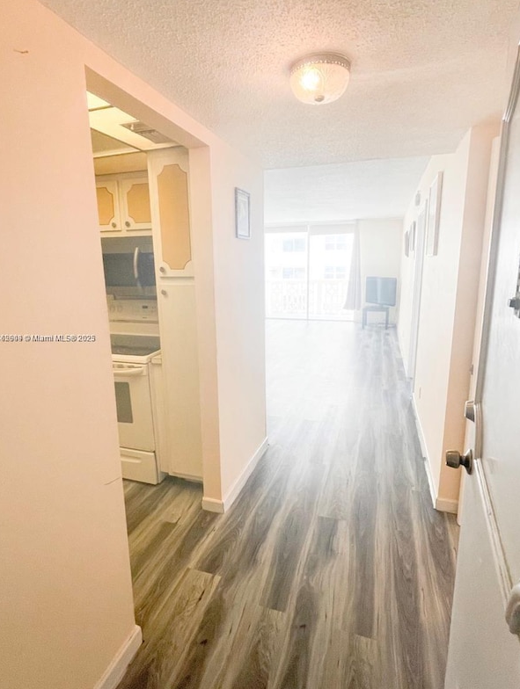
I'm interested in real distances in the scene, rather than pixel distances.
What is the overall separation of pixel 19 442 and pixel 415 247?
4.58 meters

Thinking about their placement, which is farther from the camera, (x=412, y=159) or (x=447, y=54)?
(x=412, y=159)

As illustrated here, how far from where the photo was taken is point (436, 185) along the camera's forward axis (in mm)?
2557

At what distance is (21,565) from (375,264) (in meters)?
7.99

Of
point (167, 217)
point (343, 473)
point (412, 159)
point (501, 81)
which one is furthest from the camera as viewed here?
point (412, 159)

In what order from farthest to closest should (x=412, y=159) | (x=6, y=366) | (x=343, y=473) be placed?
(x=412, y=159) → (x=343, y=473) → (x=6, y=366)

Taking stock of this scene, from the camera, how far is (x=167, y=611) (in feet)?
5.06

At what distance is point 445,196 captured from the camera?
236cm

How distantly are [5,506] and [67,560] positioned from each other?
12.0 inches

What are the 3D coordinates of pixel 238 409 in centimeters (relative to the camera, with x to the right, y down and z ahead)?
(-14, 43, 233)

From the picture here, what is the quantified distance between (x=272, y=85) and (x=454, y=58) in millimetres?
617

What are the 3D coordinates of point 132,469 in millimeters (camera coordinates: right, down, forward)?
(-904, 888, 2501)

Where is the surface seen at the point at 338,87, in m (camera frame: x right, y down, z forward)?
(0.26, -0.87, 1.16)

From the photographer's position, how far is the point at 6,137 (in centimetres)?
82

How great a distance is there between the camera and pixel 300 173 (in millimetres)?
3570

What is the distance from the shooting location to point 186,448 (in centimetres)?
238

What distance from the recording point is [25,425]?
91 centimetres

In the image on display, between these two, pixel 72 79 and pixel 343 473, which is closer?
pixel 72 79

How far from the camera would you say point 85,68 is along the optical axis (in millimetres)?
1042

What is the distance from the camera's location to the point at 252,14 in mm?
926

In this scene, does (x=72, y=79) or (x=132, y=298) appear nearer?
(x=72, y=79)

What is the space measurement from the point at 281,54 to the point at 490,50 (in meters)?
0.66

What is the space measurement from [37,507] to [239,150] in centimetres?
201
